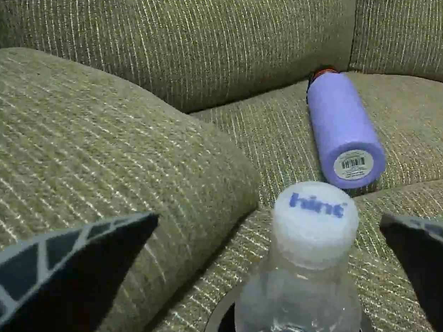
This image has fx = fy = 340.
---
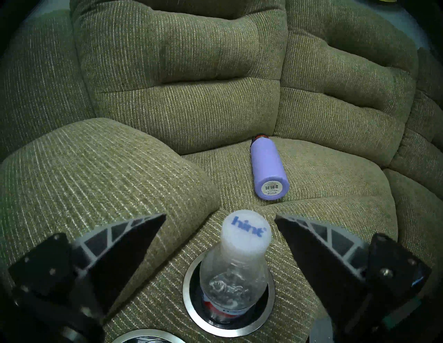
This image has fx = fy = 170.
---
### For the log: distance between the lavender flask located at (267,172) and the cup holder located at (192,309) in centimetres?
About 27.0 cm, straight-line.

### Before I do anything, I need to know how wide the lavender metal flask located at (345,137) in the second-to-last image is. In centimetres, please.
I'd estimate 7.0 cm.

